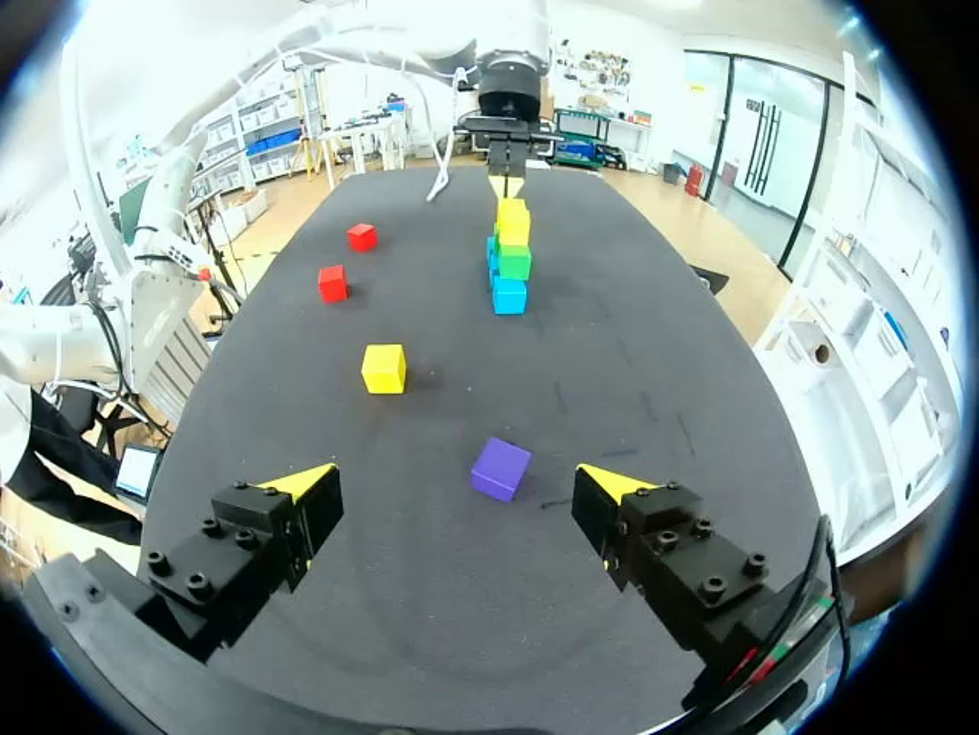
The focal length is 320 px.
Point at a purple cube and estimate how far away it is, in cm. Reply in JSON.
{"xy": [500, 469], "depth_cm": 19.1}
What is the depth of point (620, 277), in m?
0.39
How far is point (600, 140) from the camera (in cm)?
314.3
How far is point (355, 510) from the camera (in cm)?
19.9
